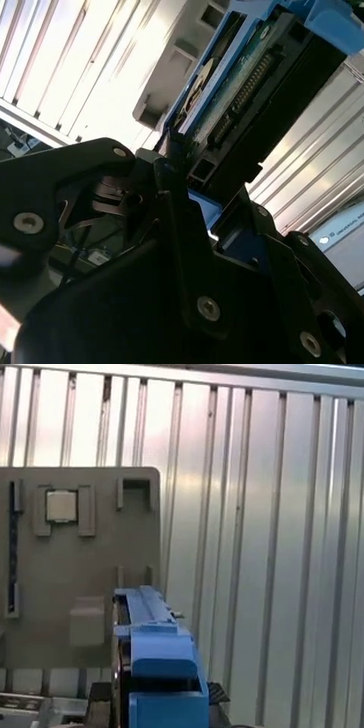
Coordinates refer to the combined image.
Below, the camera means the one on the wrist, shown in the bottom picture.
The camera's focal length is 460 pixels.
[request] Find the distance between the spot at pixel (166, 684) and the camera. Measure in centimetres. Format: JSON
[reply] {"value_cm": 12.9}
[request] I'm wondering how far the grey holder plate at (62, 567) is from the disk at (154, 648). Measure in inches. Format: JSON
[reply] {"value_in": 14.9}
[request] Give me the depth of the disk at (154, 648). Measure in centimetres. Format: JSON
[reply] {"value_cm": 13.0}
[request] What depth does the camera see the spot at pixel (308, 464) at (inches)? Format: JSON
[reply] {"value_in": 21.2}
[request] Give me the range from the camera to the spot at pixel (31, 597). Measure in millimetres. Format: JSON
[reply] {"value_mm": 483}
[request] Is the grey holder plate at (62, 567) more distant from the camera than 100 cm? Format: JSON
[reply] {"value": false}
